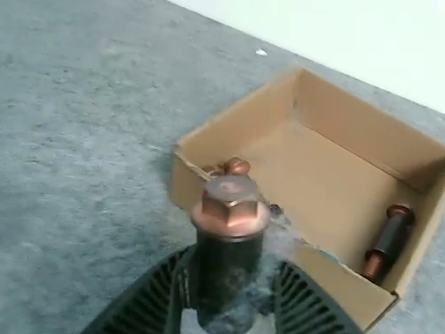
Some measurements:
Between the box at pixel (337, 281) and the surface at (193, 287), what's the distance?
Answer:
124 mm
Report the depth value at the box at pixel (337, 281).
Answer:
208 mm
Work out which of the surface at (208, 102) and the surface at (417, 244) is closer to the camera.
Answer:
The surface at (417, 244)
Estimate the distance between the camera and the surface at (26, 0).
Answer:
449 mm
